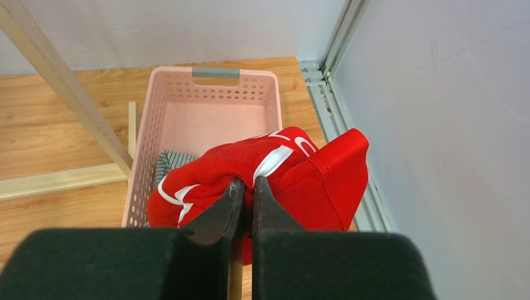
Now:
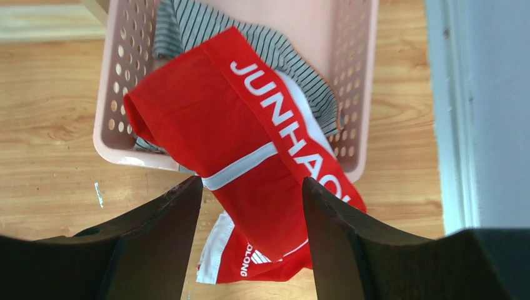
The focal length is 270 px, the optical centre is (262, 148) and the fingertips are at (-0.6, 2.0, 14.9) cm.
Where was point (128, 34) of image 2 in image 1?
[140, 177]
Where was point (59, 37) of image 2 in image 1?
[92, 183]
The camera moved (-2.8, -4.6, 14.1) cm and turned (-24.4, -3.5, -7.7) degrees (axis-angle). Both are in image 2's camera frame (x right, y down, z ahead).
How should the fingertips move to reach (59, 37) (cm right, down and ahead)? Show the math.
In image 1: (92, 183)
Lens distortion: small
Without the rotation = (92, 183) rotated by (24.4, 3.5, 7.7) degrees = (111, 43)
Parallax in x = 111 - 59 = 52 px
Pixels from centre = 111 - 262 = -151 px
Depth = (focal length * move right - pixels from centre * move ahead) / parallax = (270 * (-2.8) - (-151) * 14.1) / 52 = (-756 - (-2129.1)) / 52 = 1373.1 / 52 = 26.4 cm
Right of the camera ~ -20.2 cm
Down from the camera ~ -11.0 cm
Offset = (right, down, depth) - fingertips = (-20.2, -11.0, 26.4) - (-0.6, 2.0, 14.9) = (-19.6, -13.0, 11.5) cm
Between the fingers? no
